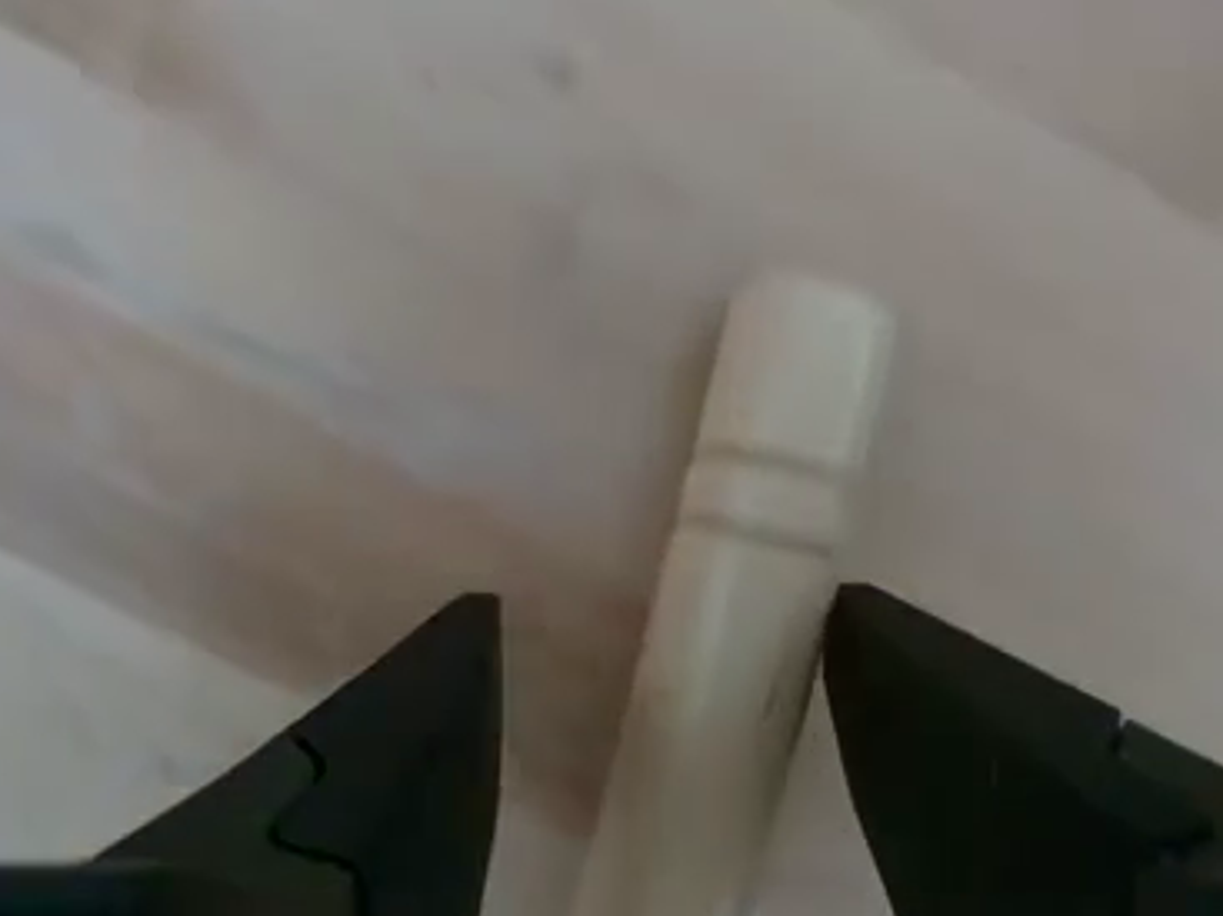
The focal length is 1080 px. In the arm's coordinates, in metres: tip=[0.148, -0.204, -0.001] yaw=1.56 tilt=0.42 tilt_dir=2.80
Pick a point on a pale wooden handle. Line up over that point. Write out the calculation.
Pale wooden handle: pixel (748, 611)
Going straight down, the gripper lands at: (655, 625)
Error right in the picture ≈ 0.006 m
Error up in the picture ≈ 0.003 m
Picture right, in the arm's axes = (cos(yaw), sin(yaw)) = (cos(1.56), sin(1.56)) = (0.011, 1.000)
Picture up, in the arm's axes = (-sin(yaw), cos(yaw)) = (-1.000, 0.011)
Move = error right × picture right + error up × picture up = 0.006 × (0.011, 1.000) + 0.003 × (-1.000, 0.011) = (-0.003, 0.006) m
Goal = tip + move = (0.148, -0.204) + (-0.003, 0.006) = (0.145, -0.198) m
Length of the move = √((-0.003)² + 0.006²) = 0.007 m
Already lined up (within 0.02 m)? 0.007 < 0.02, so yes
